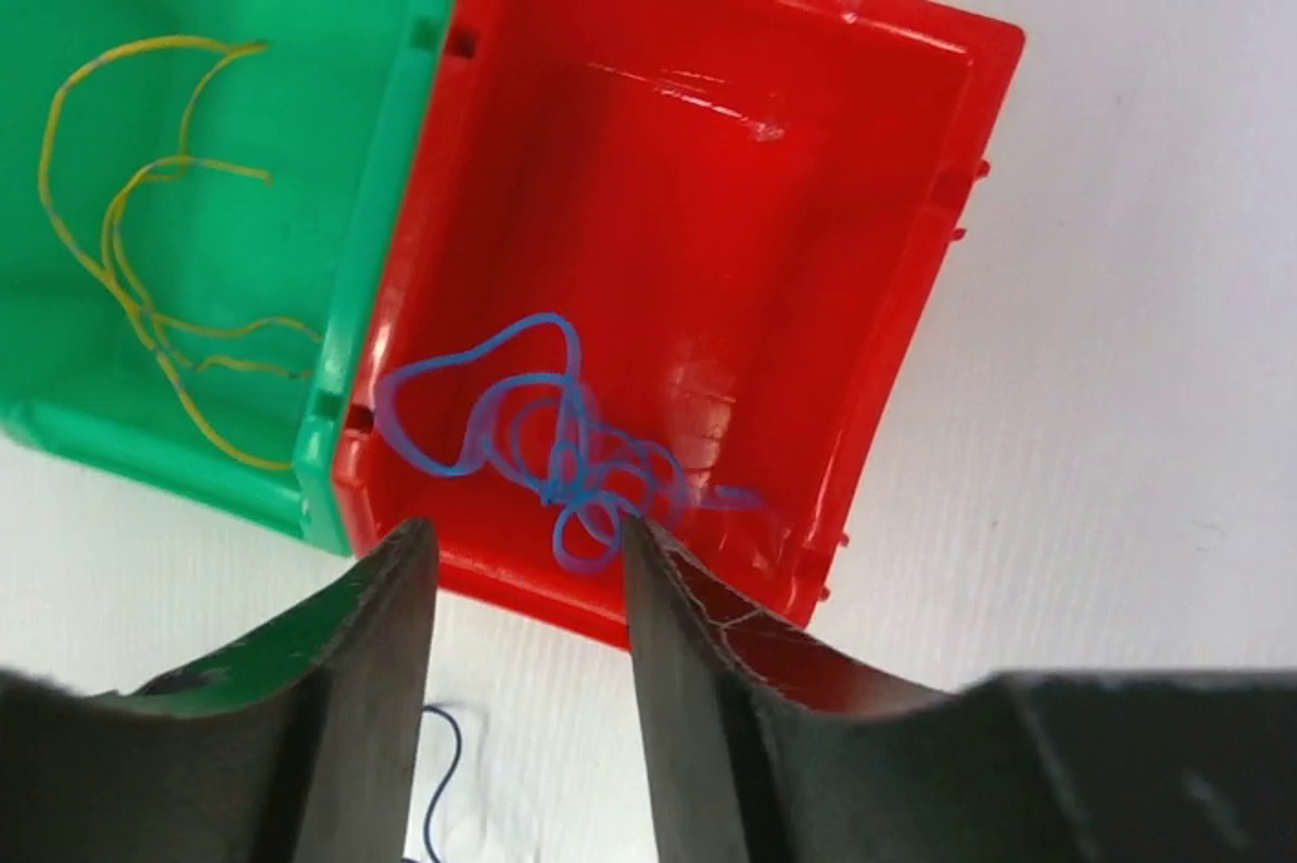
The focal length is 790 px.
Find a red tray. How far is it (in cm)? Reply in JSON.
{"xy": [696, 172], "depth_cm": 24.5}
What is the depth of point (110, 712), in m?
0.041
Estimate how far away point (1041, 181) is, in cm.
23.5
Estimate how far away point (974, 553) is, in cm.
25.4
